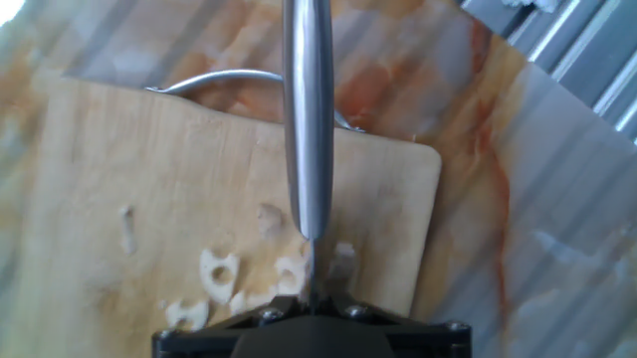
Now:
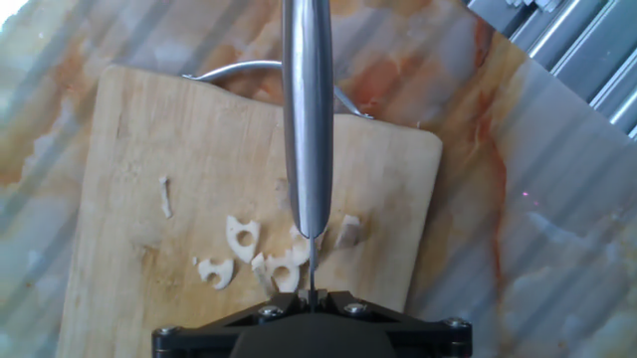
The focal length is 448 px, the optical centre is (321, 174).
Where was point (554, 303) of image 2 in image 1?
[564, 328]
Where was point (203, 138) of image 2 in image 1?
[171, 160]
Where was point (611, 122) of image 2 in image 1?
[617, 129]
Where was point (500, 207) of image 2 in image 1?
[503, 225]
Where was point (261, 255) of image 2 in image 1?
[240, 293]
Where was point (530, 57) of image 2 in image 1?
[531, 61]
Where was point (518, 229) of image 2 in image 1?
[523, 249]
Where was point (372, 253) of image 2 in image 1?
[368, 283]
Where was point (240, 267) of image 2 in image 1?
[216, 308]
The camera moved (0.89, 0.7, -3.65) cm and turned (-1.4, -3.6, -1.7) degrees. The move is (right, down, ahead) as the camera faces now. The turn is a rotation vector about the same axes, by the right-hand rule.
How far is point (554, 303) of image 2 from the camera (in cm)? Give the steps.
Same point in image 1: (564, 328)
Lens distortion: small
With the camera's turn undone = (564, 328) rotated by (1.4, 3.6, 1.7) degrees = (595, 329)
Disparity in x = 595 - 554 = 41 px
Pixels from centre = 595 - 321 = 274 px
Depth = (focal length * move right - pixels from centre * move ahead) / disparity = (448 * 0.89 - 274 * (-3.65)) / 41 = (398.72 - (-1000.1)) / 41 = 1398.82 / 41 = 34.1 cm
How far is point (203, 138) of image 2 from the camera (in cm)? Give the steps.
Same point in image 1: (171, 160)
Lens distortion: small
With the camera's turn undone = (171, 160) rotated by (1.4, 3.6, 1.7) degrees = (202, 145)
Disparity in y = 145 - 138 = 7 px, too small to triangulate
Depth ~ 30.3 cm
